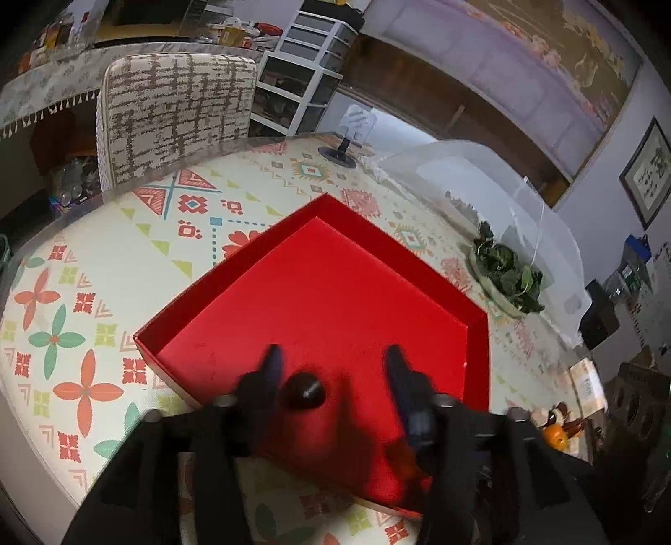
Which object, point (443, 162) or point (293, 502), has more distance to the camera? point (443, 162)
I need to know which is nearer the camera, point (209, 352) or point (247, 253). point (209, 352)
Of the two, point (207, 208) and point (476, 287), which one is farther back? point (476, 287)
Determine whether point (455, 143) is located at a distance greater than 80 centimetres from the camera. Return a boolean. false
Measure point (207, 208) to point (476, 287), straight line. about 39.5 centimetres
